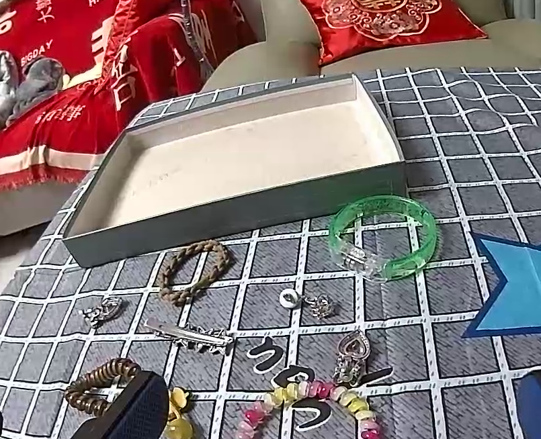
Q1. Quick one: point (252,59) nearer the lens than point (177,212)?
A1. no

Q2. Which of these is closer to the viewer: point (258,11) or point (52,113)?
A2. point (52,113)

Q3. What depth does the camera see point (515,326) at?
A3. 7.9 inches

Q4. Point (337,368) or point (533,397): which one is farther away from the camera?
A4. point (337,368)

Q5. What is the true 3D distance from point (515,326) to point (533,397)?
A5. 5.5 inches

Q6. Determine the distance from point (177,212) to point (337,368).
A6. 6.6 inches

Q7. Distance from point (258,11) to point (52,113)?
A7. 36.7 inches

